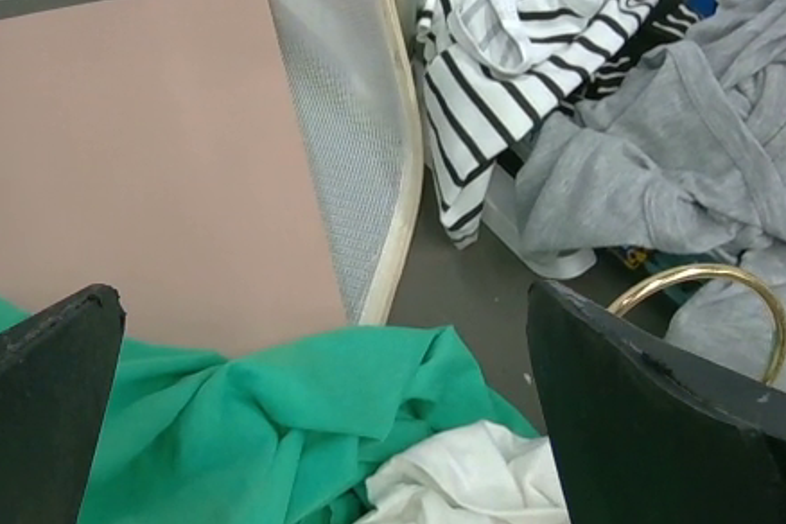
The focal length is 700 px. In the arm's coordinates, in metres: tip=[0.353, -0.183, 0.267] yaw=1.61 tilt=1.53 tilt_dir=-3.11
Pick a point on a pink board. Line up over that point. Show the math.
Pink board: at (119, 165)
Where the gripper would land: (281, 522)
Gap right in the picture ≈ -0.110 m
Gap up in the picture ≈ 0.220 m
Picture right, in the arm's axes = (cos(yaw), sin(yaw)) = (cos(1.61), sin(1.61)) = (-0.039, 0.999)
Picture up, in the arm's axes = (-sin(yaw), cos(yaw)) = (-0.999, -0.039)
Move = gap right * picture right + gap up * picture up = -0.110 * (-0.039, 0.999) + 0.220 * (-0.999, -0.039) = (-0.215, -0.118) m
Target = tip + move = (0.353, -0.183) + (-0.215, -0.118) = (0.138, -0.301) m
Length of the move = sqrt((-0.215)^2 + (-0.118)^2) = 0.245 m
Lined up already (within 0.02 m)? 0.245 >= 0.02, so no
